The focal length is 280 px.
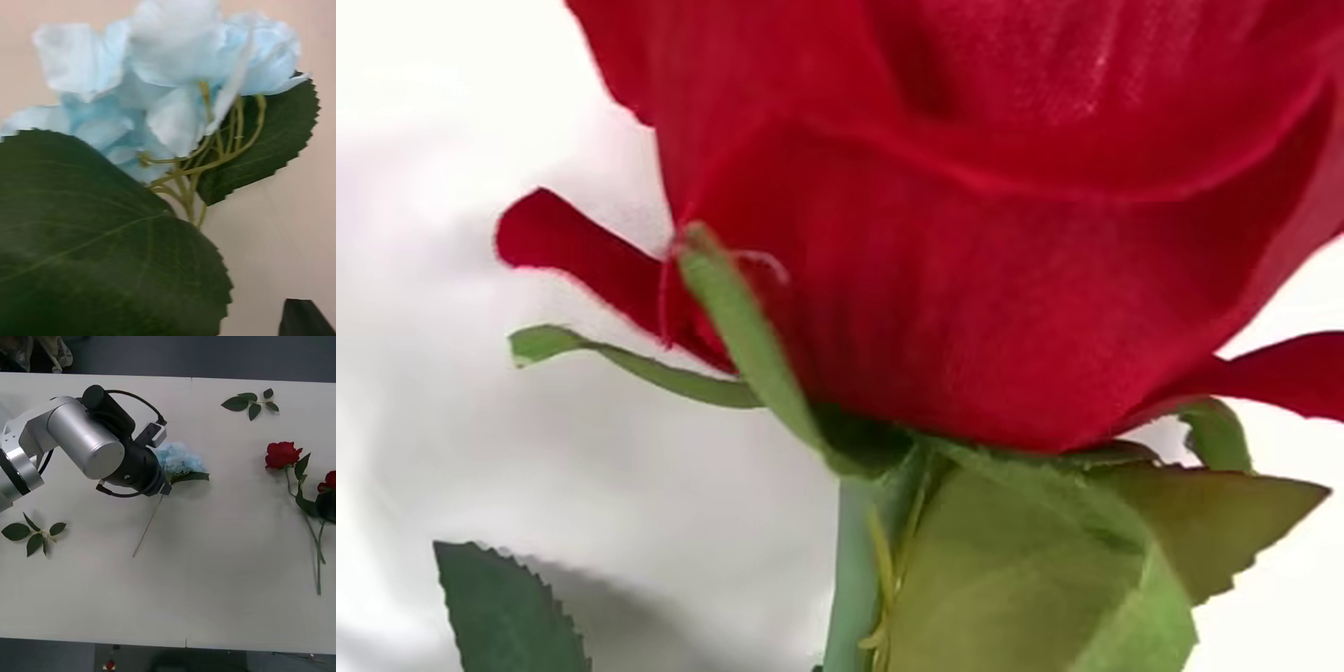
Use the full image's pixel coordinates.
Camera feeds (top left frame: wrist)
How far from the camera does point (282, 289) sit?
8.13 inches

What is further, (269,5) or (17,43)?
(269,5)

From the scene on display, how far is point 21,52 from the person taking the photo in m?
0.163

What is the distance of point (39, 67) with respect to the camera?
166 mm

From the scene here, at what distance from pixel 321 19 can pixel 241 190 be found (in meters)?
0.143

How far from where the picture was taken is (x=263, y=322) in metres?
0.204

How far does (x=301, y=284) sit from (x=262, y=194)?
0.079 metres

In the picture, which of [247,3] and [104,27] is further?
[247,3]

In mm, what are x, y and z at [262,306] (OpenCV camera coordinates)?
(71, 104, 203)

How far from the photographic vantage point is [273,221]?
203 millimetres

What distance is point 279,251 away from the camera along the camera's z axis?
0.205 metres

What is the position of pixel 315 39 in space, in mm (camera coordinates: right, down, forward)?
(110, -96, 205)

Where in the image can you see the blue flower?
[176, 81]

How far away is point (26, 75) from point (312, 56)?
0.655 feet

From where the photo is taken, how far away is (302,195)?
0.208 metres

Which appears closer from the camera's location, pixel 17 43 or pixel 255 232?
pixel 17 43

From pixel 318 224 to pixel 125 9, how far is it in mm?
207

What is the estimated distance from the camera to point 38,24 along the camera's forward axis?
16.4 centimetres
